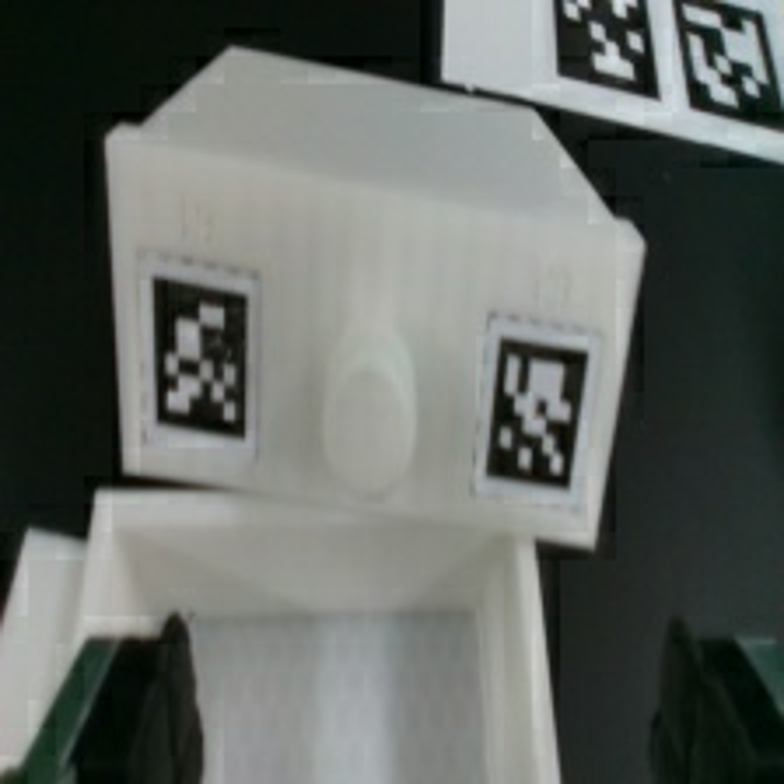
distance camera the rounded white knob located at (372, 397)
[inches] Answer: 4.0
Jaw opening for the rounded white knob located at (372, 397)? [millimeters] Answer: 17
